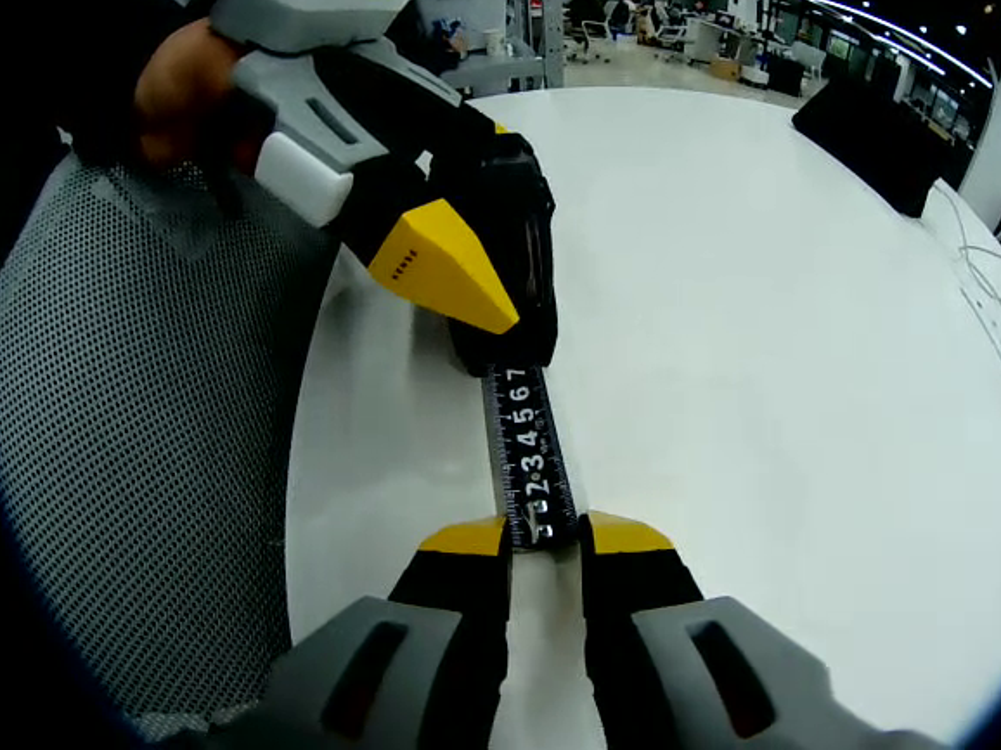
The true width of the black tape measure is 0.025 m.
